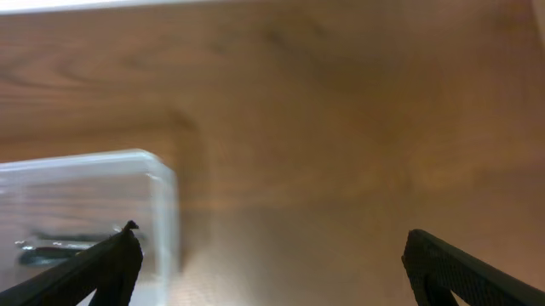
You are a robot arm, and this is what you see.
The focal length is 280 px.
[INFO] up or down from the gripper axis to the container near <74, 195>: down
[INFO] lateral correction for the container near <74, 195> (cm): 29 left
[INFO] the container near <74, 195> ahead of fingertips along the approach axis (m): 0.26
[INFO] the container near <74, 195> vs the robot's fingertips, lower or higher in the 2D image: higher
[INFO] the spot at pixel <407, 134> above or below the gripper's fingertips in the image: above
